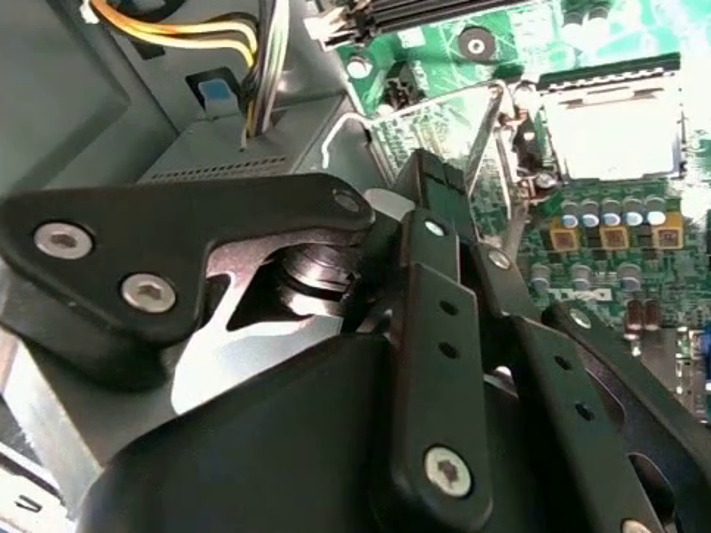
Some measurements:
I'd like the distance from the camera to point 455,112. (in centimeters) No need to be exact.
20 cm.
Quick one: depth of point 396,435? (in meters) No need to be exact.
0.07 m.
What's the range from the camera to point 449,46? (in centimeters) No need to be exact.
19 cm.
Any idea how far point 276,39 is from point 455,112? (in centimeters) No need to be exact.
7 cm.
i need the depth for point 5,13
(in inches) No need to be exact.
8 in.
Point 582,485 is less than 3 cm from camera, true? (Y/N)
N.
